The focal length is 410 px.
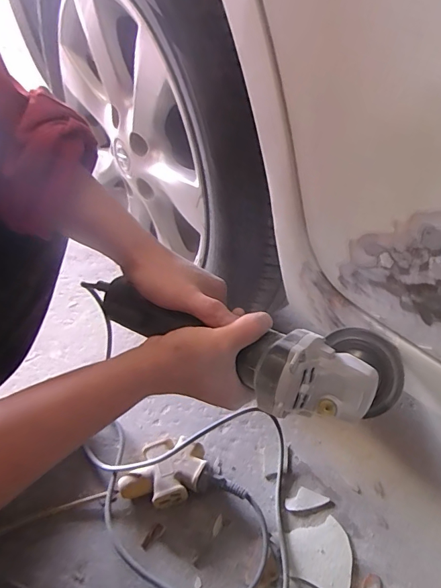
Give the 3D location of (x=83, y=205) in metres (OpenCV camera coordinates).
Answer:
(-0.115, -0.074, 0.386)

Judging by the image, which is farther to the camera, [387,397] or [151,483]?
[151,483]

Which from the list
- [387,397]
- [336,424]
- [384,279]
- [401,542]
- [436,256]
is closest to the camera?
[436,256]

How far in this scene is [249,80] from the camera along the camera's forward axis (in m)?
0.36

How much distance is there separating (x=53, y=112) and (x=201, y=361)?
243 millimetres

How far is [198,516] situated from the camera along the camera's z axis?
20.84 inches

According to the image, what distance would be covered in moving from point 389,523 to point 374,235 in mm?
409

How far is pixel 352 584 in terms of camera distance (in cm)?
44.4

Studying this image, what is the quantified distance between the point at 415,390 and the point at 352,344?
2.94 inches

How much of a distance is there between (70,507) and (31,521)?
47 mm

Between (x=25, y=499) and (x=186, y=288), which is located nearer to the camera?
(x=186, y=288)

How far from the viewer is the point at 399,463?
550mm

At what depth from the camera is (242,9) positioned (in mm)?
331

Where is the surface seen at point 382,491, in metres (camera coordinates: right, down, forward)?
(0.229, 0.279, 0.523)

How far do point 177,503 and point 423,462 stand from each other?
0.36m

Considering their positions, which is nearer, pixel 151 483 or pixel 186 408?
pixel 151 483

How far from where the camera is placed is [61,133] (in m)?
0.38

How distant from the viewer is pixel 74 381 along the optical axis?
1.118 feet

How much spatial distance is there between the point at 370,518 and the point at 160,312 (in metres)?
0.39

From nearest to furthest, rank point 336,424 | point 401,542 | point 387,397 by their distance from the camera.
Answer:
point 387,397 → point 401,542 → point 336,424

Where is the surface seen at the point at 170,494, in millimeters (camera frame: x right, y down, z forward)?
(-64, 266, 530)

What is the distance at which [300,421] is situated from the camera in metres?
0.63

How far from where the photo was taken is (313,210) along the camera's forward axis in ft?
1.18
